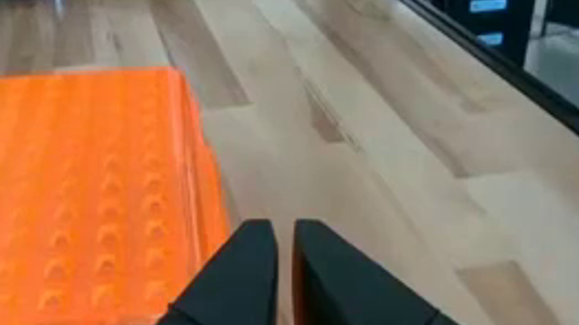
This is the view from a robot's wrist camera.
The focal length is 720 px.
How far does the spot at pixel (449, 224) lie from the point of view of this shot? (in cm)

Roughly 37.9 centimeters

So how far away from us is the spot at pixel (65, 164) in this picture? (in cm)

Roughly 30.0 centimeters

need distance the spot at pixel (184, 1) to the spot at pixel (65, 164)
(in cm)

Roughly 41.8 centimeters

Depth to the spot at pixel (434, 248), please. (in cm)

Roughly 36.0 centimeters

